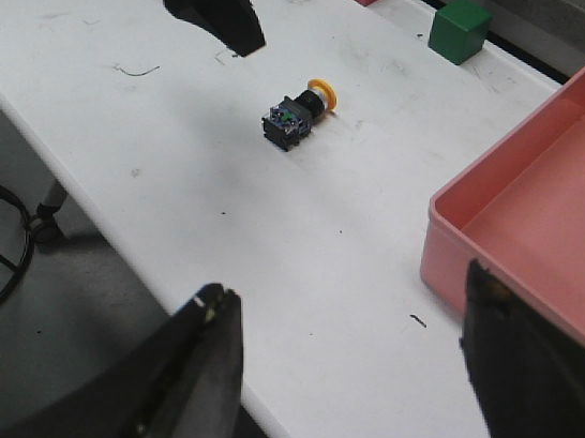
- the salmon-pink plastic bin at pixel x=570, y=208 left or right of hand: right
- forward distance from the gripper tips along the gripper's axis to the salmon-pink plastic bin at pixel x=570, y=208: 0.361 metres
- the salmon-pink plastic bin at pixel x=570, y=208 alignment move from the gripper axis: right: 0.212 metres, down: 0.135 metres
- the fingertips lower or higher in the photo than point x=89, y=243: lower
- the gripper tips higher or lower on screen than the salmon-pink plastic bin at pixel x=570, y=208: lower
